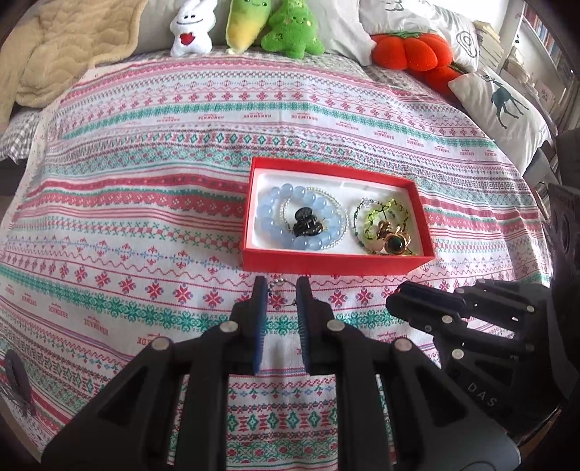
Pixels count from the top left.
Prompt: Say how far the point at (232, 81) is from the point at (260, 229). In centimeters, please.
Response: about 28.6 cm

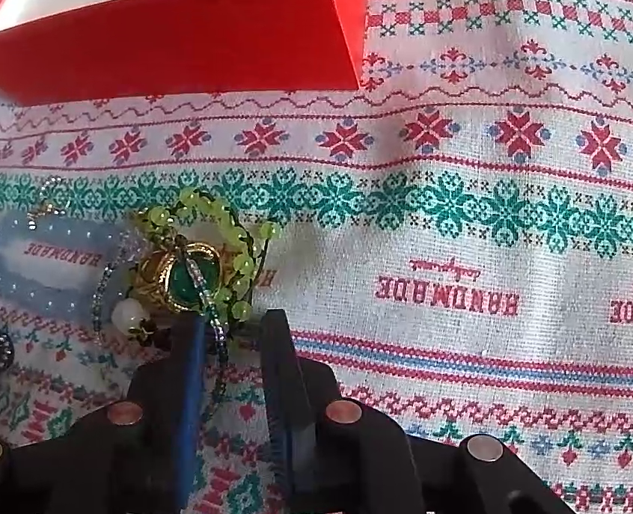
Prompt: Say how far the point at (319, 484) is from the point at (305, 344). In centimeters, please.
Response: about 5.8 cm

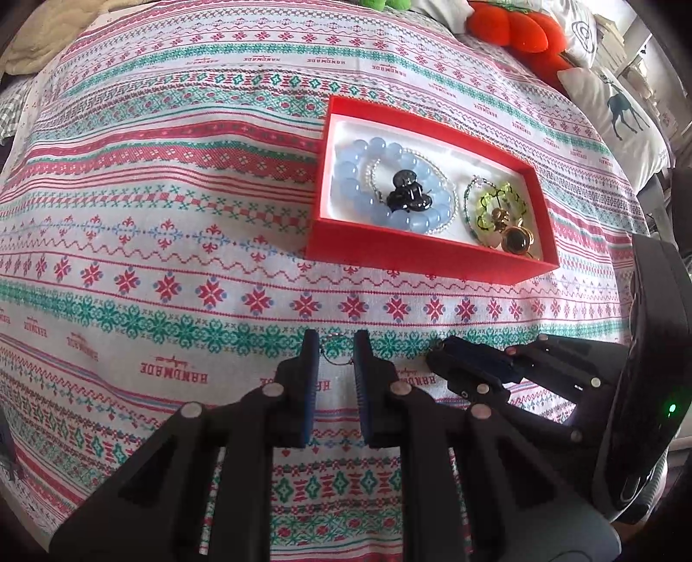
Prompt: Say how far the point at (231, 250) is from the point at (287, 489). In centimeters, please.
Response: about 14.3 cm

